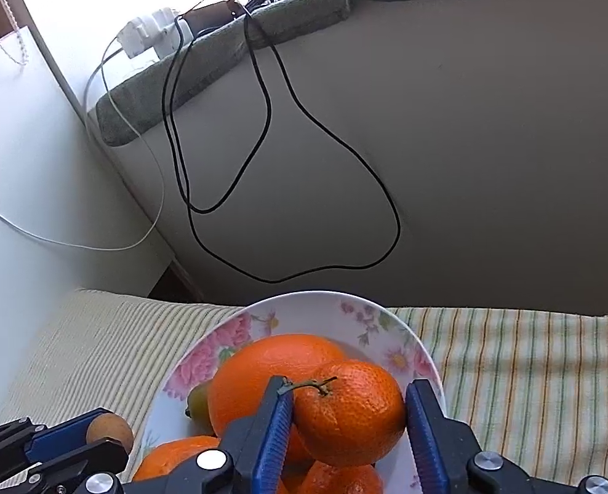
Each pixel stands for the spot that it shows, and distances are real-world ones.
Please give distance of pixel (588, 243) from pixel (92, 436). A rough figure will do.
Best guess: 0.47 metres.
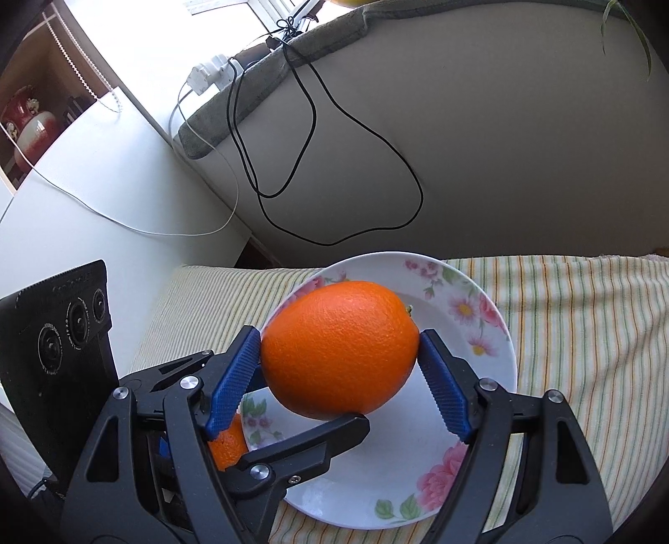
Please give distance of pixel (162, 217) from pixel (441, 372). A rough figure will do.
Best guess: 0.54 metres.
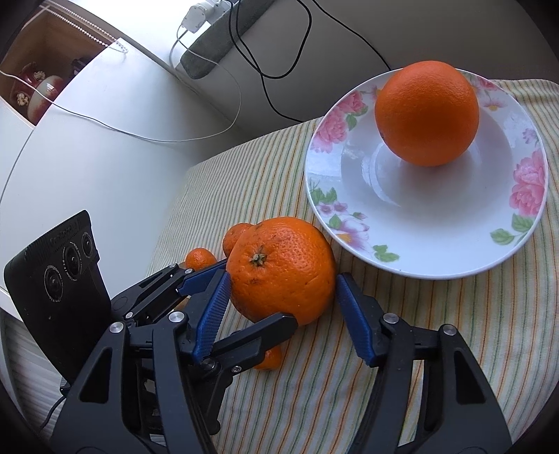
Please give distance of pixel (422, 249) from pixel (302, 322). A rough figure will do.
Best guess: 0.08 metres.
